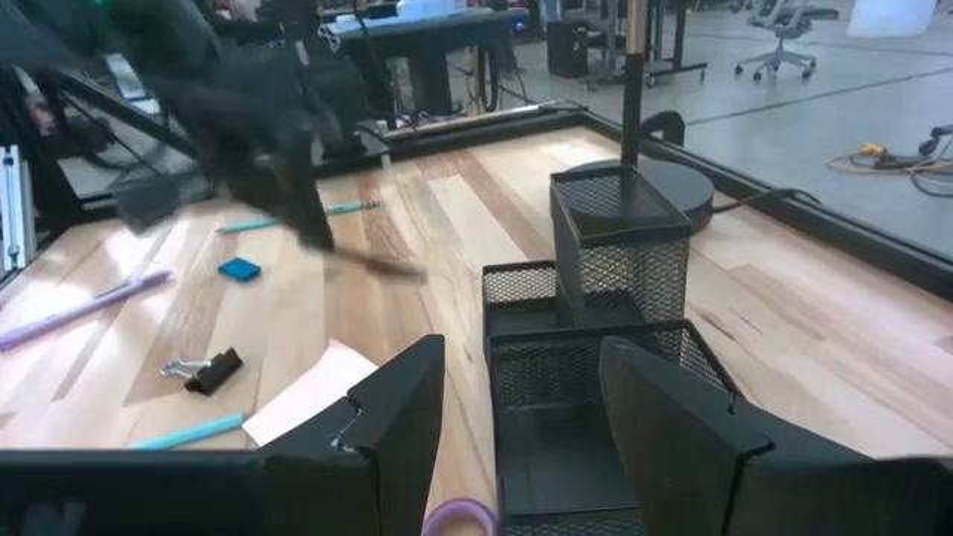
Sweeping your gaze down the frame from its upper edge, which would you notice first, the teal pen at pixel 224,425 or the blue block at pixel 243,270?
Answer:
The blue block
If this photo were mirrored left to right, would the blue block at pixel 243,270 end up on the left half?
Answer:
No
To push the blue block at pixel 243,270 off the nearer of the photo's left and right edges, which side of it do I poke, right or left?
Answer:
Right
